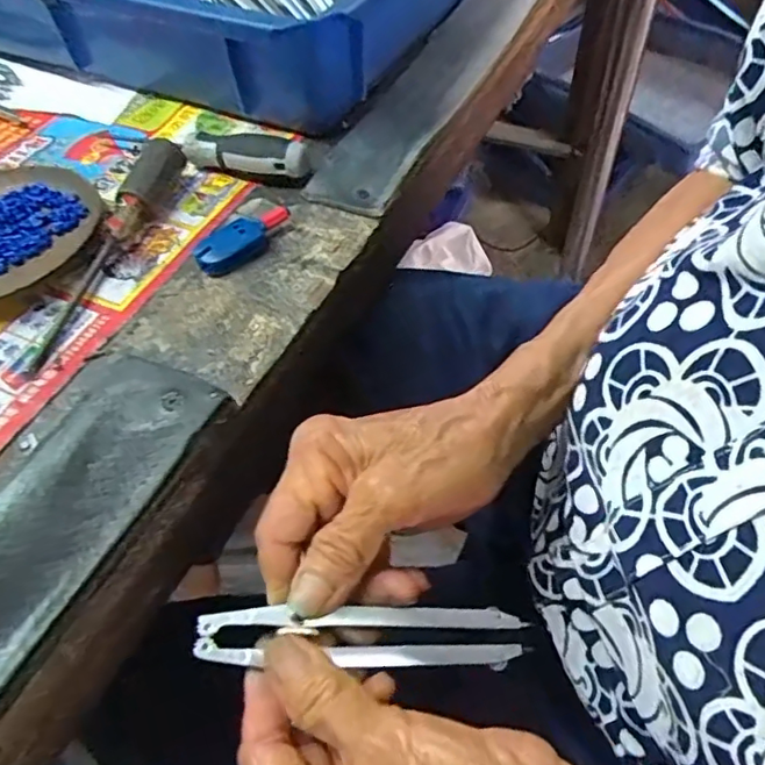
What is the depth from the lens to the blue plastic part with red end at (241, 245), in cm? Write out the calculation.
Edges: (197, 264), (289, 211)
Physical size parallel to the image plane ≈ 5.7 cm
Apparent size = √((289 − 197)² + (264 − 211)²) = 106 px
Focal length ≈ 650 px
Distance = focal length × physical size ÷ apparent size = 650 × 5.7 ÷ 106 = 35.0 cm
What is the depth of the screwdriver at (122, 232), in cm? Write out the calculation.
Edges: (154, 138), (33, 376)
Physical size parallel to the image plane ≈ 14.1 cm
Apparent size = √((154 − 33)² + (376 − 138)²) = 267 px
Distance = focal length × physical size ÷ apparent size = 650 × 14.1 ÷ 267 = 34.3 cm
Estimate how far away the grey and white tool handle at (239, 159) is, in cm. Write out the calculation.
Edges: (181, 148), (310, 160)
Physical size parallel to the image plane ≈ 7.7 cm
Apparent size = √((310 − 181)² + (160 − 148)²) = 130 px
Distance = focal length × physical size ÷ apparent size = 650 × 7.7 ÷ 130 = 38.5 cm
